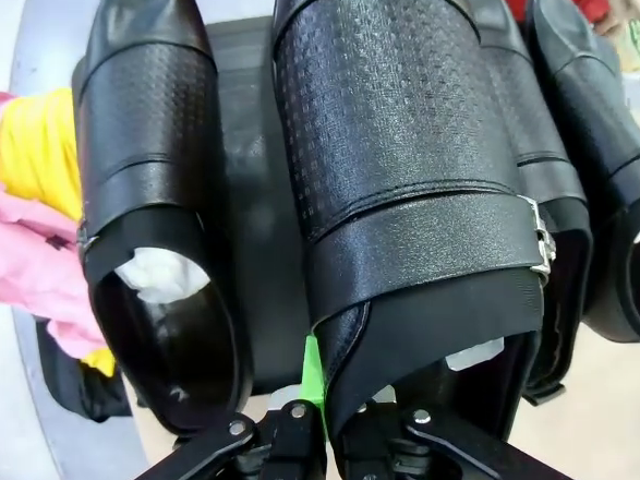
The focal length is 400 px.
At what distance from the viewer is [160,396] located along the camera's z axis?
196mm

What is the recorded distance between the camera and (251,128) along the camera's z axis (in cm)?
23.4

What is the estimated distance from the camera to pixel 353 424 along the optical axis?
0.10 metres

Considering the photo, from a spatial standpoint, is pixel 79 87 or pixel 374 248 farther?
pixel 79 87

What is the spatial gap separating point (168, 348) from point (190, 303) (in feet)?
0.10

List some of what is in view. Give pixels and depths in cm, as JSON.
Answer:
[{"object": "stand", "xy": [246, 202], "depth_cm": 24.5}]

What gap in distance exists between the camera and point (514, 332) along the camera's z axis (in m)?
0.09

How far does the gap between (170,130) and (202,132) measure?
1.8 centimetres

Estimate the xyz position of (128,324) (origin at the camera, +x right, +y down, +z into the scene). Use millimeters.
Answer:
(-103, 44, 192)

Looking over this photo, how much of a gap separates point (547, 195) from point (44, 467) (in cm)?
178.4

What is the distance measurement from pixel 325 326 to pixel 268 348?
17.2 centimetres

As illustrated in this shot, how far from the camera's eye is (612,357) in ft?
1.20

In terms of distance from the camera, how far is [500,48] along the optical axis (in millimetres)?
199

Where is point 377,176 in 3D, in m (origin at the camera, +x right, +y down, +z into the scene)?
(0.015, -0.017, 0.103)

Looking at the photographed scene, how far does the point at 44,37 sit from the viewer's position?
46.71 inches

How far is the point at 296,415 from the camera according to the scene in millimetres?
103

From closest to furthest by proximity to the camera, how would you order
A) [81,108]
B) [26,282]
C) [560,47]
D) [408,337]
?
[408,337], [81,108], [560,47], [26,282]

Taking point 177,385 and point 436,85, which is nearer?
point 436,85
